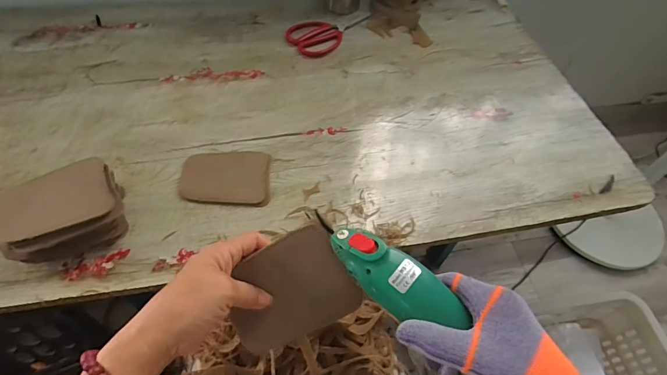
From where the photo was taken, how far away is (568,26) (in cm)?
122.2

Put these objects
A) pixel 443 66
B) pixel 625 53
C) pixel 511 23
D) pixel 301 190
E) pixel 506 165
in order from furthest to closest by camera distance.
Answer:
pixel 625 53, pixel 511 23, pixel 443 66, pixel 506 165, pixel 301 190

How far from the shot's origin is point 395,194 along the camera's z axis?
0.570 metres

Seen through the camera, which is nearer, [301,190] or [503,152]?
[301,190]

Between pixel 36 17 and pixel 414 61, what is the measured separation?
2.412ft

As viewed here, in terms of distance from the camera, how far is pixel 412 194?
57.6 cm

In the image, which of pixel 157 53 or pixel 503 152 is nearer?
pixel 503 152

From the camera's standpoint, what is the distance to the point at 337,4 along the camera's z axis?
0.849 meters

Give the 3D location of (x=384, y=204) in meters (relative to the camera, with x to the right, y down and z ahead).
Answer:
(0.072, 0.024, 0.554)

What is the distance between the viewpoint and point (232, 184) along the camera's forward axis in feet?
1.799

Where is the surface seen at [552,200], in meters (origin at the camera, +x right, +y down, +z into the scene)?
(0.327, 0.019, 0.586)

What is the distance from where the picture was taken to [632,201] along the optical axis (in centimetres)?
58.2

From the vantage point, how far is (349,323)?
0.414 meters

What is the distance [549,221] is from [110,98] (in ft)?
2.317

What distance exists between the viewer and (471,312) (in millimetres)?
295

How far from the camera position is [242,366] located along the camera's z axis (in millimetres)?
406

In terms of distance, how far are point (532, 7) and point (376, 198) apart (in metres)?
1.094

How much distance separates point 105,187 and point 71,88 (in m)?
0.298

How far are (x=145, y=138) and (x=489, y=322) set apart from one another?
0.534 meters

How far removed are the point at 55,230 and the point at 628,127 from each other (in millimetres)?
1789

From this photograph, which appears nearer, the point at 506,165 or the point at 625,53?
the point at 506,165

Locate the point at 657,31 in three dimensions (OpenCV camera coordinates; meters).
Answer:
(1.063, -0.512, 1.290)

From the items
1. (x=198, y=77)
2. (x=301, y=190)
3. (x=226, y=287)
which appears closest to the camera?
(x=226, y=287)
